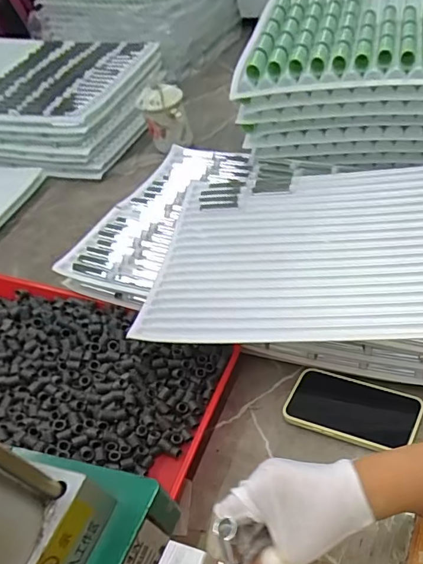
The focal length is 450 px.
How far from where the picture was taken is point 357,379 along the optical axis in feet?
1.628

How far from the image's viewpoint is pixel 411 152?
2.261 ft

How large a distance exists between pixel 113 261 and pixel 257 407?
0.868 ft

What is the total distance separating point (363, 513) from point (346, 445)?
186 millimetres

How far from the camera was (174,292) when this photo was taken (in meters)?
0.559

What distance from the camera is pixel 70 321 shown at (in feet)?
2.047

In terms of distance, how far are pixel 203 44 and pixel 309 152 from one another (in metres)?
0.696

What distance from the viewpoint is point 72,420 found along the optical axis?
0.516 meters

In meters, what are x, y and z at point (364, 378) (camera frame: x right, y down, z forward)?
(0.178, 0.113, 0.491)

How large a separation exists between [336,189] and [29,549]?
1.931ft

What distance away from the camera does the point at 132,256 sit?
0.653 m

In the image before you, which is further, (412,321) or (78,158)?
(78,158)

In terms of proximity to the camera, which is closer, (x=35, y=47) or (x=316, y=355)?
(x=316, y=355)

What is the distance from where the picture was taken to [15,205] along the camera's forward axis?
1.021 m

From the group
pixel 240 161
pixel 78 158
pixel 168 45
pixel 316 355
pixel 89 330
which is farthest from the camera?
pixel 168 45

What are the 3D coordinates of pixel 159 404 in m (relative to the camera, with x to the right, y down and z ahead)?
(-0.054, 0.145, 0.521)

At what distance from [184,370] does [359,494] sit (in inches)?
12.17

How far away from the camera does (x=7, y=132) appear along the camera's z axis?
1.076 meters

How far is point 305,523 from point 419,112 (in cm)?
59.0

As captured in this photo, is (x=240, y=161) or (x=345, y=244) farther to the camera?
(x=240, y=161)

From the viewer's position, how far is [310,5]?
85.0 cm

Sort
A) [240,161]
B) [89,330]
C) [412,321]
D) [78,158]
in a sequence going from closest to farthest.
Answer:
[412,321] → [89,330] → [240,161] → [78,158]

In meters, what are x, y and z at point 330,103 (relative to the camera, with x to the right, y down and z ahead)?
(0.176, -0.226, 0.688)
